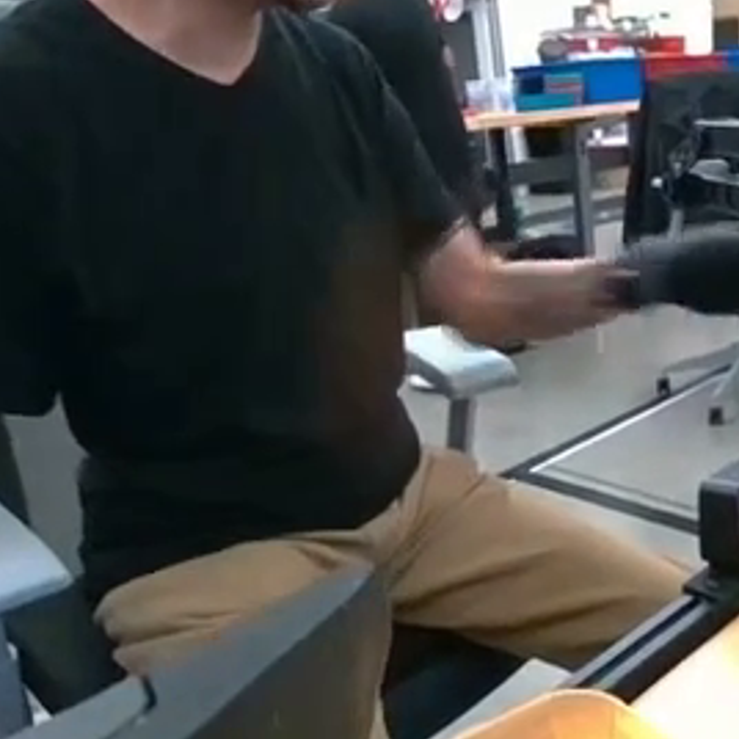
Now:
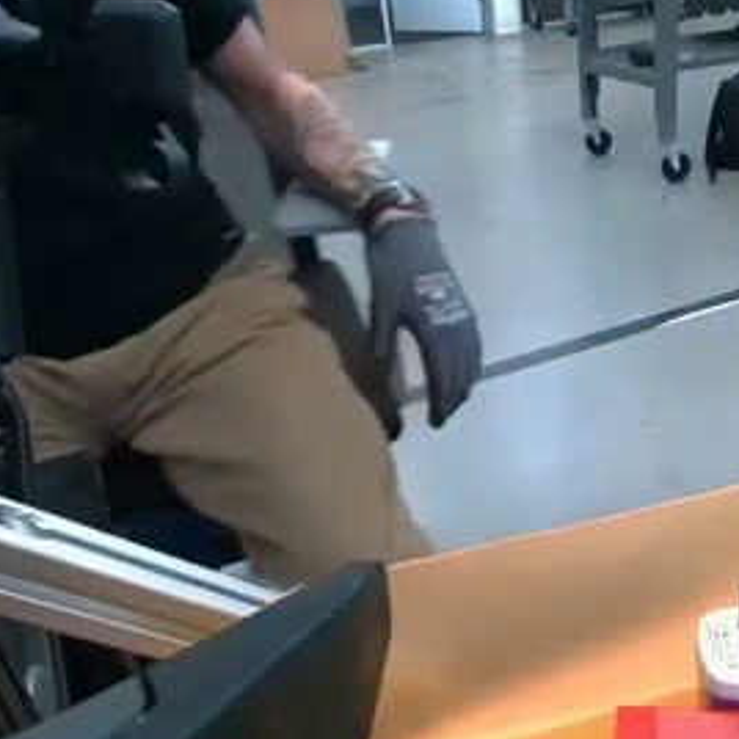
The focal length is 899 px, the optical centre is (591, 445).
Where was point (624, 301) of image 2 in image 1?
hidden
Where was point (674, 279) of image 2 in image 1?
hidden
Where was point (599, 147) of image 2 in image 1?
hidden
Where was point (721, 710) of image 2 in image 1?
out of view
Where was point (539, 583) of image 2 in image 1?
out of view
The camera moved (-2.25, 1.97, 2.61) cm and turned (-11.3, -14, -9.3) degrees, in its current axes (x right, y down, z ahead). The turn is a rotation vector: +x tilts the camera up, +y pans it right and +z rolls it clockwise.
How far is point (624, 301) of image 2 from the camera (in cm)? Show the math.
Same point in image 1: hidden, so can't triangulate
Depth by eye ≈ 264.8 cm
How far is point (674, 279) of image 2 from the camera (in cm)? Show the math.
Same point in image 1: hidden, so can't triangulate
Depth by eye ≈ 277.9 cm
